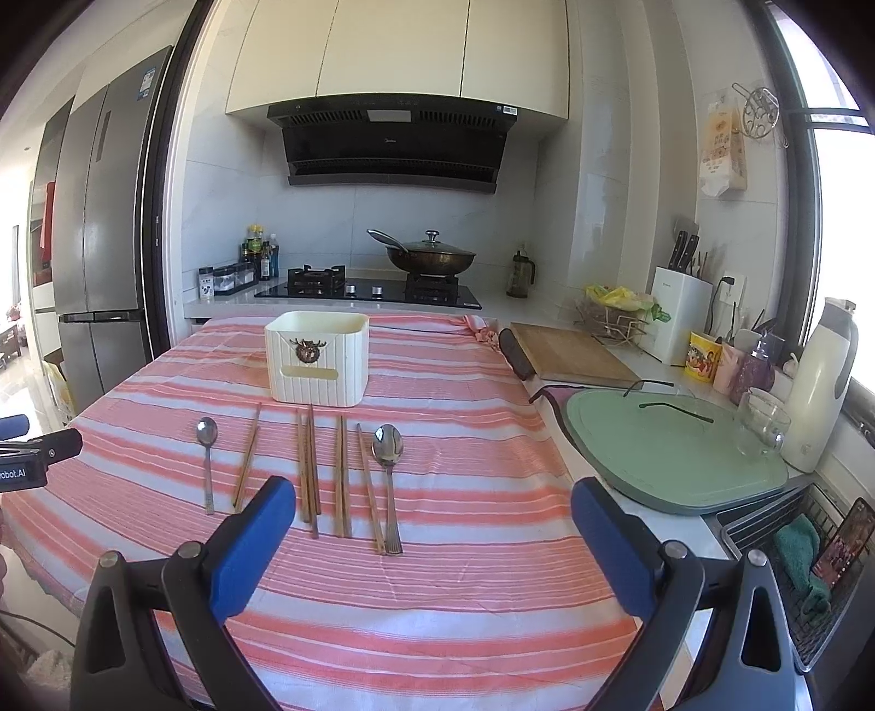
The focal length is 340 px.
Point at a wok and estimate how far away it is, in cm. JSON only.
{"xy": [432, 257], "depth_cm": 105.2}
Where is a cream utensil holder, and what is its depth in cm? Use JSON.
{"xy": [317, 351], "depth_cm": 49.2}
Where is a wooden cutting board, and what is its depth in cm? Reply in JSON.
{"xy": [569, 356], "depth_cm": 63.1}
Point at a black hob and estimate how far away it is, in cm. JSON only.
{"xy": [305, 282], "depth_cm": 112.7}
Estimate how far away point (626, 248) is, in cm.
90.7
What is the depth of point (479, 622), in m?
0.226
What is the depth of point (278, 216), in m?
1.323
